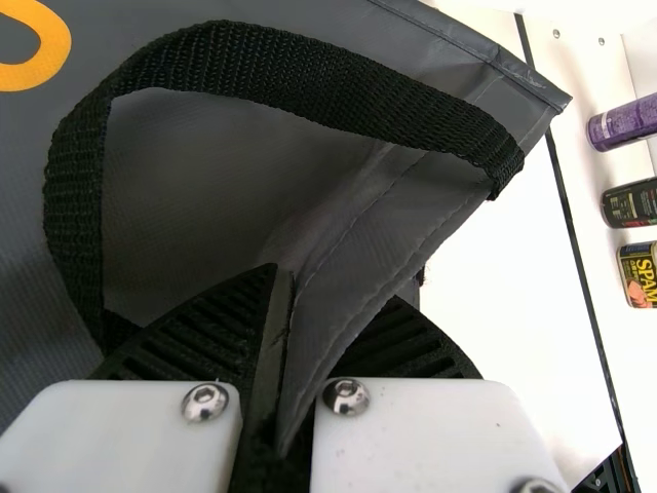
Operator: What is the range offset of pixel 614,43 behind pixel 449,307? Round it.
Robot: about 0.26 metres
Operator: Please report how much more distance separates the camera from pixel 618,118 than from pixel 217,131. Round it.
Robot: about 0.36 metres
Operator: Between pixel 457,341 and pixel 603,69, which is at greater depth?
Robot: pixel 603,69
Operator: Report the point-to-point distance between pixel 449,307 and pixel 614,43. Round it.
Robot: about 0.59 metres
